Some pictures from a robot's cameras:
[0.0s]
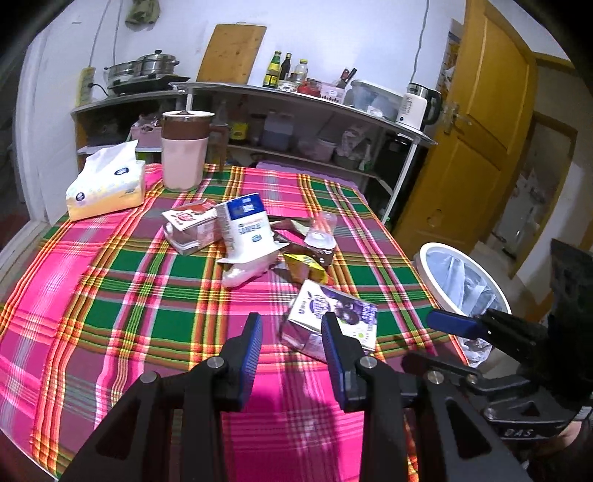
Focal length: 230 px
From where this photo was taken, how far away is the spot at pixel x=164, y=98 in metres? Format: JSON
{"answer_m": 0.707}
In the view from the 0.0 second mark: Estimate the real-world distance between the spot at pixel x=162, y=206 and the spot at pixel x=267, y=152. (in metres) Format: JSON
{"answer_m": 0.959}
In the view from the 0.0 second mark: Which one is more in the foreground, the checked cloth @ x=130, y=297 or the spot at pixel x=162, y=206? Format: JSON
{"answer": "checked cloth @ x=130, y=297"}
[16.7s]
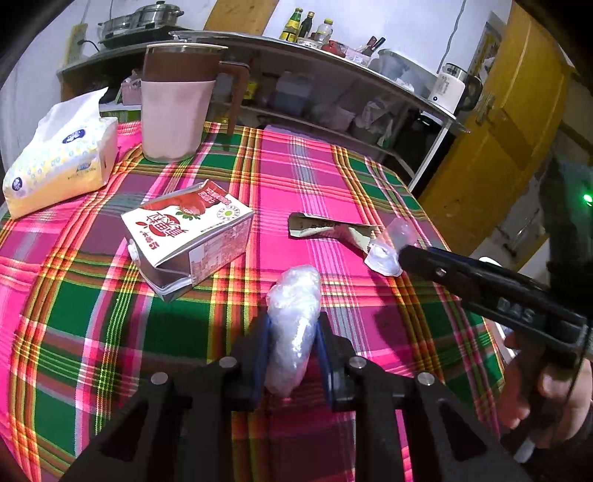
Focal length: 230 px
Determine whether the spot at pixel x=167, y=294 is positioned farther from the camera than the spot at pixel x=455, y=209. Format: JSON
{"answer": false}
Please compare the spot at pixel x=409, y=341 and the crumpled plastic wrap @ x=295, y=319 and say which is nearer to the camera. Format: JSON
{"answer": "crumpled plastic wrap @ x=295, y=319"}
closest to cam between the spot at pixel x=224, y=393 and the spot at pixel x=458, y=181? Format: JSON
{"answer": "spot at pixel x=224, y=393"}
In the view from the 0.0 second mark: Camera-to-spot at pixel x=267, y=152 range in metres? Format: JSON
{"answer_m": 1.125}
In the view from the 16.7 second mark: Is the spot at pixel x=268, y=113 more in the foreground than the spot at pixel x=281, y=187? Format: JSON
{"answer": false}
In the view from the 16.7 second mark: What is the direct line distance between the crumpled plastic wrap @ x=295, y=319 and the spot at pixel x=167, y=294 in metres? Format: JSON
{"answer_m": 0.073}
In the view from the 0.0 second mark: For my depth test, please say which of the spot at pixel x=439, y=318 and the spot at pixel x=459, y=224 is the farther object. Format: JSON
{"answer": "spot at pixel x=459, y=224"}
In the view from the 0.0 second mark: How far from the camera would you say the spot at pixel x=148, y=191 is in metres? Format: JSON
{"answer_m": 0.329}
